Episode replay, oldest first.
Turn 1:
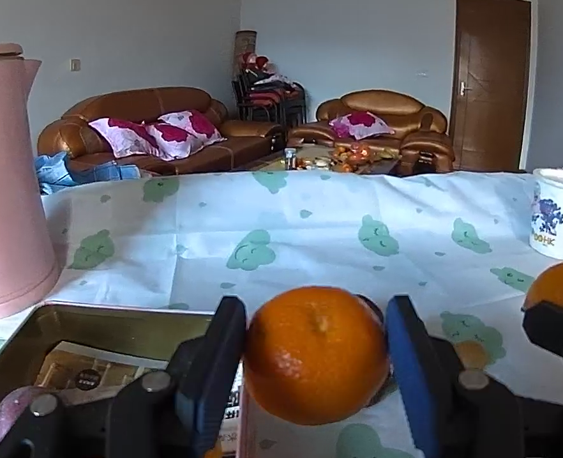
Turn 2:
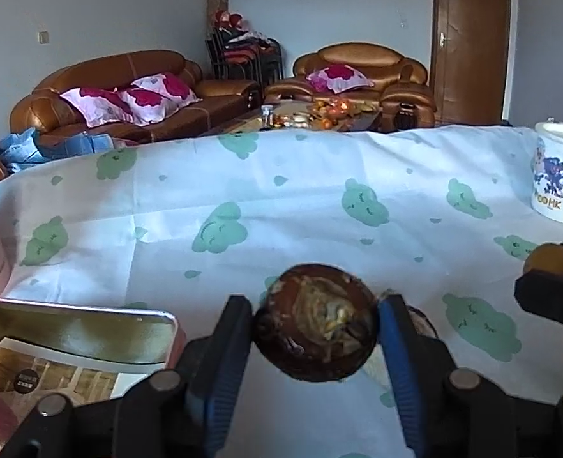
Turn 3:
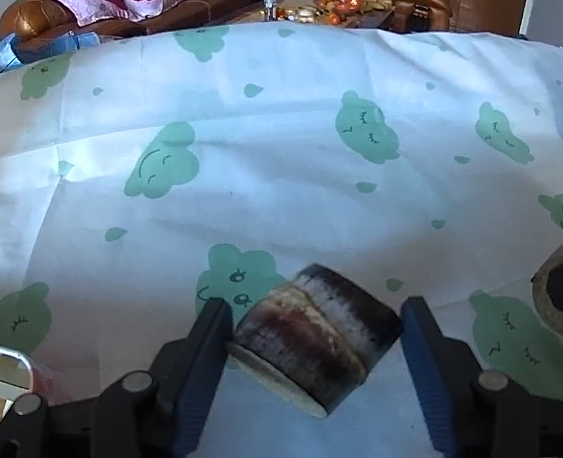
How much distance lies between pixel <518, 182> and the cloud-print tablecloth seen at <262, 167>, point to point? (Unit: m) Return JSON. {"value_m": 0.18}
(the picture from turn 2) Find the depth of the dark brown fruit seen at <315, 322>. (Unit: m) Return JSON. {"value_m": 0.11}
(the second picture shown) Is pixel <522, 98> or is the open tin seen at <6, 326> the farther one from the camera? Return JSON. {"value": "pixel <522, 98>"}
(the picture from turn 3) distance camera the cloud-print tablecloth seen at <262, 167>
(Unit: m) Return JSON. {"value_m": 0.25}
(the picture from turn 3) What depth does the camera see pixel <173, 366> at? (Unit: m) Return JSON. {"value_m": 0.09}
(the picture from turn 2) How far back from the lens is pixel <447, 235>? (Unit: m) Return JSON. {"value_m": 0.34}
